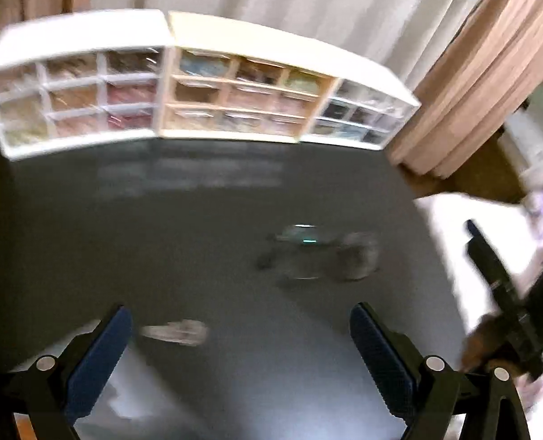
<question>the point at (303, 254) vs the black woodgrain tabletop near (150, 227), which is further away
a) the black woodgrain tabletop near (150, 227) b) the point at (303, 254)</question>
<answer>b)</answer>
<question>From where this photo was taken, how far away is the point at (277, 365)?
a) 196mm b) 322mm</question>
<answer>a)</answer>
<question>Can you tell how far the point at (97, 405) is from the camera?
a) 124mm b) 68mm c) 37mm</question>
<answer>a)</answer>
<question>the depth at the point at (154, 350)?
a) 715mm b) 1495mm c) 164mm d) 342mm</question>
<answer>c)</answer>
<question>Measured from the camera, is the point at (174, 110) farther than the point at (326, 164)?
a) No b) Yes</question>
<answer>a)</answer>
